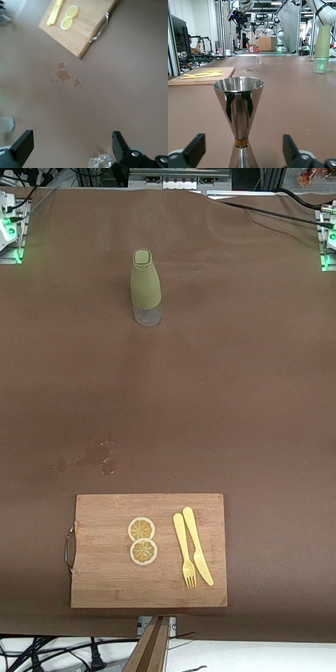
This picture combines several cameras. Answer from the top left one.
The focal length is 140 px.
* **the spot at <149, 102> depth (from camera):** 33.5cm
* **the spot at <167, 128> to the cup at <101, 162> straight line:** 19.7cm
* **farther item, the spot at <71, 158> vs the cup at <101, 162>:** the spot at <71, 158>
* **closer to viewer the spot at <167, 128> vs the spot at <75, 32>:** the spot at <167, 128>
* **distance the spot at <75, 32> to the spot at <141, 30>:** 23.0cm
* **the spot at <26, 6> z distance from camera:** 80.1cm
